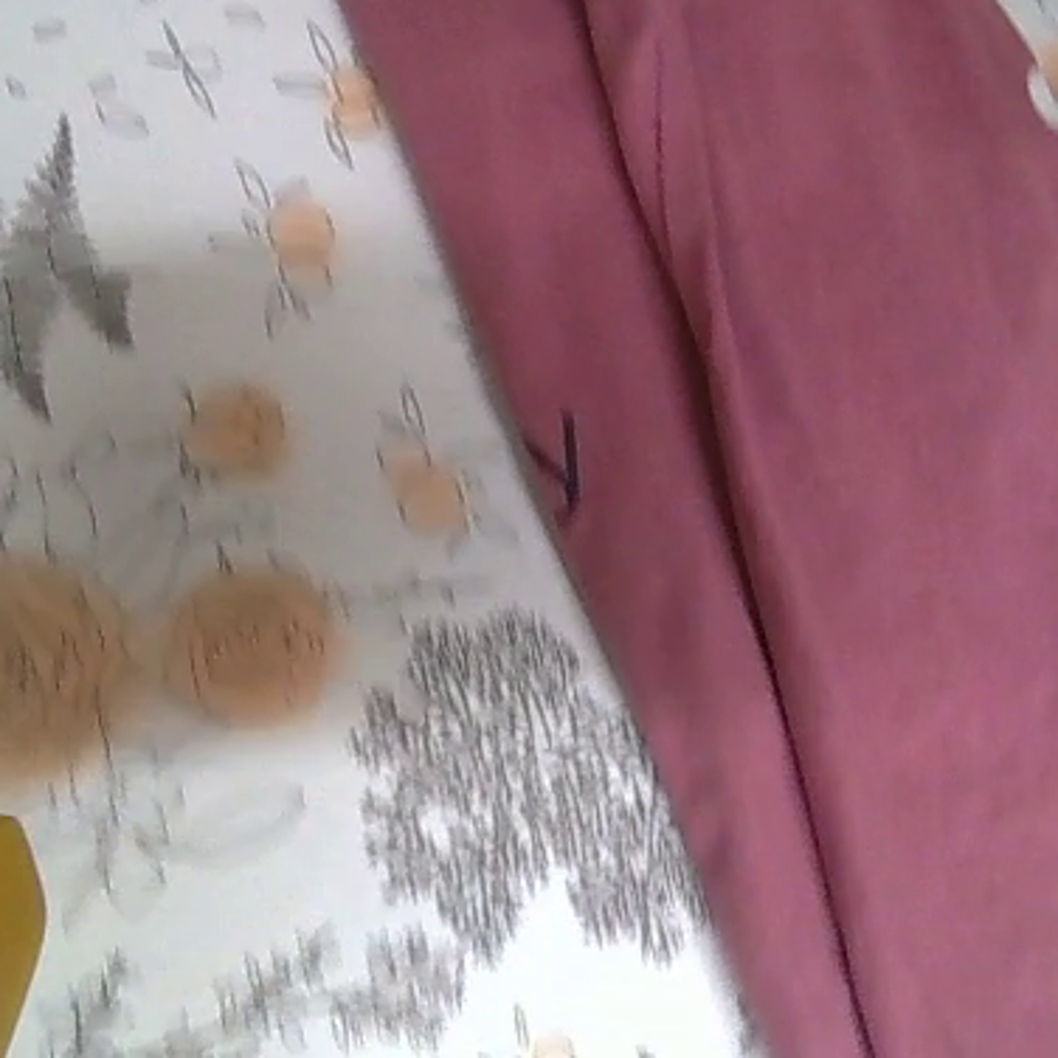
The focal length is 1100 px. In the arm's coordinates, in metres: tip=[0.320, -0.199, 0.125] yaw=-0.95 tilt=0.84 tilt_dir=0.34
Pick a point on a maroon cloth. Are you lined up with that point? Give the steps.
Maroon cloth: pixel (761, 209)
Spot straight below the gripper: (398, 855)
Offset right in the image ≈ 0.072 m
Offset up in the image ≈ 0.133 m
Image right, in the arm's axes = (cos(yaw), sin(yaw)) = (cos(-0.95), sin(-0.95)) = (0.582, -0.813)
Image up, in the arm's axes = (-sin(yaw), cos(yaw)) = (0.813, 0.582)
Move = offset right * image right + offset up * image up = 0.072 * (0.582, -0.813) + 0.133 * (0.813, 0.582) = (0.150, 0.019) m
New position = tip + move = (0.320, -0.199) + (0.150, 0.019) = (0.470, -0.180) m
Length of the move = sqrt(0.150^2 + 0.019^2) = 0.151 m
Lined up (within 0.02 m)? 0.151 >= 0.02, so no
